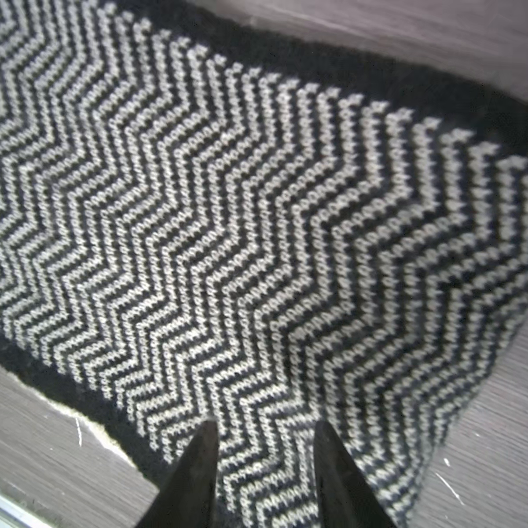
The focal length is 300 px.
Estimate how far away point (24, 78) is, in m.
0.146
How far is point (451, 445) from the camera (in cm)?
15.2
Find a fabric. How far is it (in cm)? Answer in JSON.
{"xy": [250, 228], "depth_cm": 13.0}
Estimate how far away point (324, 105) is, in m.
0.120
